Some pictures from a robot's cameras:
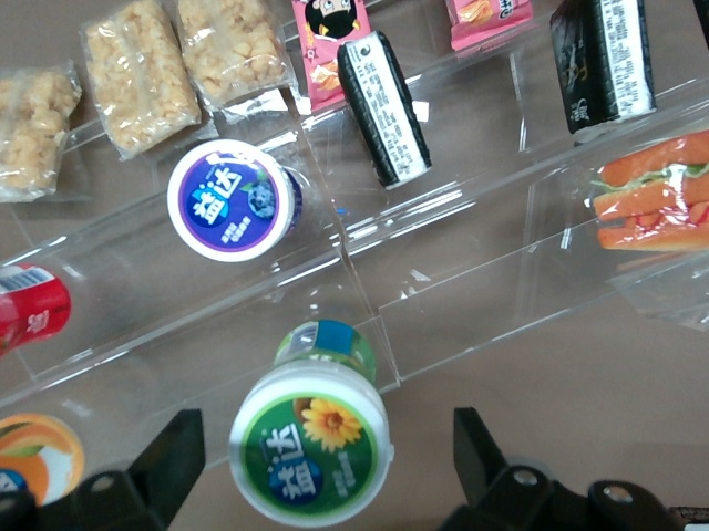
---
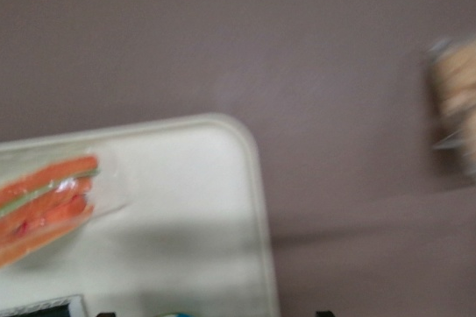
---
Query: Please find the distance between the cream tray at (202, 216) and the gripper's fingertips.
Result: 12.2 cm.
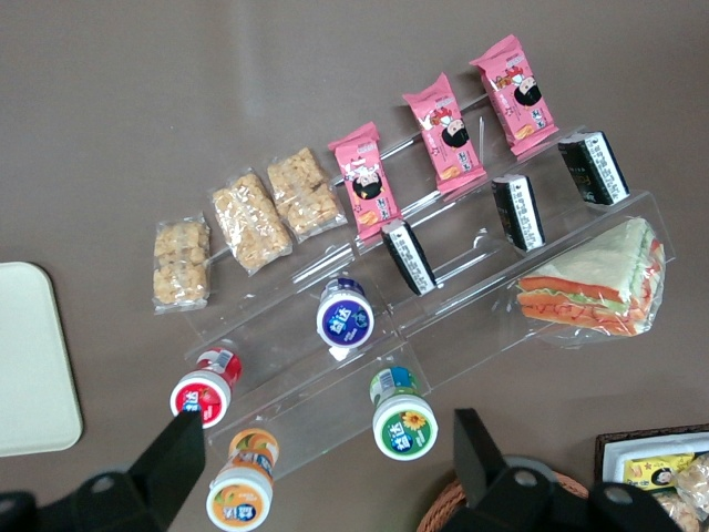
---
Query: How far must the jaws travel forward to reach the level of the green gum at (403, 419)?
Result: 19.7 cm.
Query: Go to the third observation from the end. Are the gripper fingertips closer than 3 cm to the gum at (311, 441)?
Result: Yes.
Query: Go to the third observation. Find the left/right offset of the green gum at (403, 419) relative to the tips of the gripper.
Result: 4.6 cm to the right.
